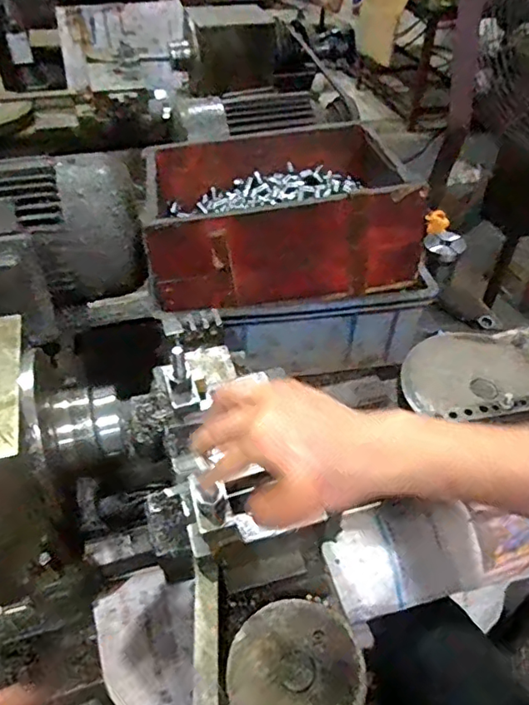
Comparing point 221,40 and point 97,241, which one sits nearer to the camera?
point 97,241

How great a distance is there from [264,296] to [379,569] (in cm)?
36.3

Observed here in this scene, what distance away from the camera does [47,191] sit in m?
0.68

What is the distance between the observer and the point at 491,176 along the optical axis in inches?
101.13

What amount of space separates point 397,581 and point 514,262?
1.73 m

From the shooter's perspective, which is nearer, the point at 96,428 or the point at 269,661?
the point at 269,661

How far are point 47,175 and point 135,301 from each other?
18.6 centimetres

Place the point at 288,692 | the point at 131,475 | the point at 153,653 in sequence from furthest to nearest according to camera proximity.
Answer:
the point at 131,475 → the point at 153,653 → the point at 288,692

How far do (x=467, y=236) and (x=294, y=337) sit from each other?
2.08 metres

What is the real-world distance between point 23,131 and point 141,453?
0.98 meters

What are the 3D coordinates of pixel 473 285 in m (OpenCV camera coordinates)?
(0.982, -0.313, 2.567)

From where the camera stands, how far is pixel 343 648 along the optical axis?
0.40m

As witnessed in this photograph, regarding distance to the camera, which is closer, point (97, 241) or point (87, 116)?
point (97, 241)

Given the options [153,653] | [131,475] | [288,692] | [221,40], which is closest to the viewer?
[288,692]

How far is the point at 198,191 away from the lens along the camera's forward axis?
88.0 cm

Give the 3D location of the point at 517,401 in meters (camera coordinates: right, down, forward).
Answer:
(0.280, 0.054, 0.600)

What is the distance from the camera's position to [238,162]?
0.87m

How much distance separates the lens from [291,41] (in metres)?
1.29

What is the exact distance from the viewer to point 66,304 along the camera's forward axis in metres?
0.67

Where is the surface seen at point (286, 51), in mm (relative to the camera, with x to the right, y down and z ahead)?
(54, -711, 1311)

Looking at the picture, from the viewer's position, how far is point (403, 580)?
1.958 feet

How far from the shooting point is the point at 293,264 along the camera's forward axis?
705 millimetres

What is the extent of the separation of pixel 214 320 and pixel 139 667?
381 millimetres
